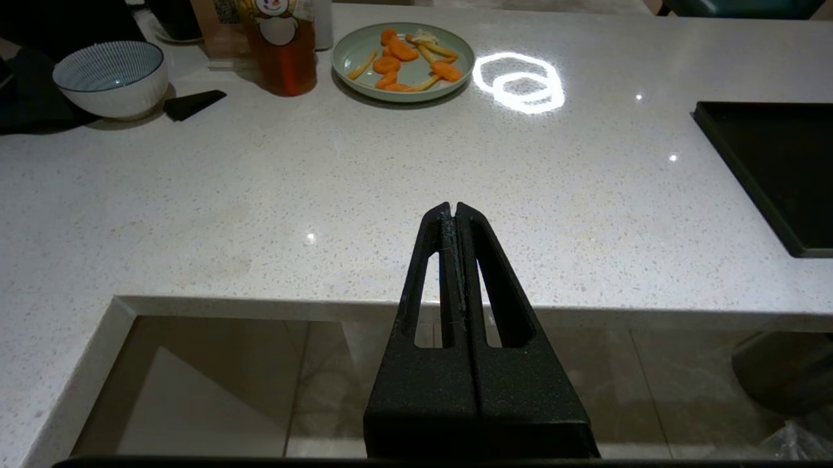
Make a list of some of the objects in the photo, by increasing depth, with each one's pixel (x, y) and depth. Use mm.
black tray: [781, 154]; 509 mm
black plastic part: [183, 108]; 514 mm
white striped bowl: [125, 80]; 519 mm
carrot slice: [447, 71]; 584 mm
carrot slice: [384, 65]; 604 mm
green plate: [352, 50]; 614 mm
carrot slice: [398, 48]; 622 mm
dark trash can: [791, 374]; 1076 mm

